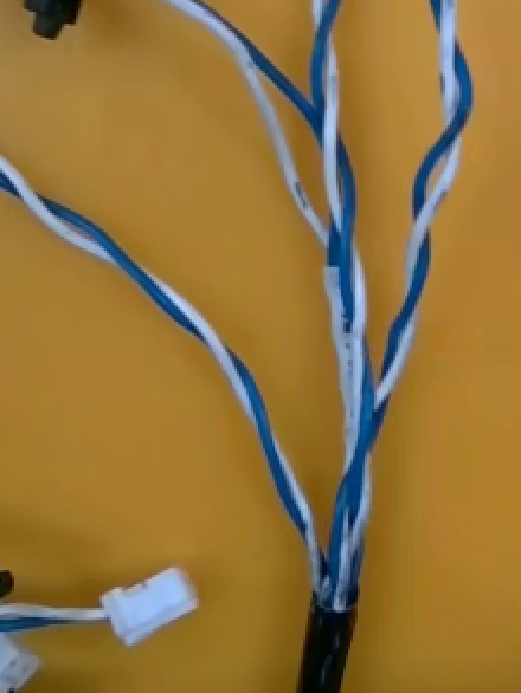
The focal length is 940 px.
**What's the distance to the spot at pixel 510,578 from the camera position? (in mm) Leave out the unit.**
99

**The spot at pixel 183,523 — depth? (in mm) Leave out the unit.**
97

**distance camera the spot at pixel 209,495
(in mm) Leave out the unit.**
96

